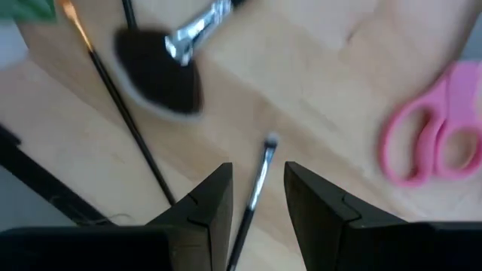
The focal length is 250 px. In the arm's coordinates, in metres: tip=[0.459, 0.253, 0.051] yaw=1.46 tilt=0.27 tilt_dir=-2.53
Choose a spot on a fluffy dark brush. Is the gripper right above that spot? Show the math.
Fluffy dark brush: pixel (163, 75)
Spot straight below the gripper: (272, 146)
Offset right in the picture ≈ -0.074 m
Offset up in the picture ≈ 0.049 m
Picture right, in the arm's axes = (cos(yaw), sin(yaw)) = (cos(1.46), sin(1.46)) = (0.111, 0.994)
Picture up, in the arm's axes = (-sin(yaw), cos(yaw)) = (-0.994, 0.111)
Move = offset right × picture right + offset up × picture up = -0.074 × (0.111, 0.994) + 0.049 × (-0.994, 0.111) = (-0.057, -0.068) m
Target = tip + move = (0.459, 0.253) + (-0.057, -0.068) = (0.402, 0.185) m
Length of the move = √((-0.057)² + (-0.068)²) = 0.089 m
Lined up (within 0.02 m)? 0.089 ≥ 0.02, so no
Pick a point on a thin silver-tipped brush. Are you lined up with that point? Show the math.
Thin silver-tipped brush: pixel (258, 177)
Spot straight below the gripper: (272, 146)
Offset right in the picture ≈ -0.009 m
Offset up in the picture ≈ -0.024 m
Picture right, in the arm's axes = (cos(yaw), sin(yaw)) = (cos(1.46), sin(1.46)) = (0.111, 0.994)
Picture up, in the arm's axes = (-sin(yaw), cos(yaw)) = (-0.994, 0.111)
Move = offset right × picture right + offset up × picture up = -0.009 × (0.111, 0.994) + (-0.024) × (-0.994, 0.111) = (0.023, -0.012) m
Target = tip + move = (0.459, 0.253) + (0.023, -0.012) = (0.482, 0.241) m
Length of the move = √(0.023² + (-0.012)²) = 0.026 m
Lined up (within 0.02 m)? 0.026 ≥ 0.02, so no
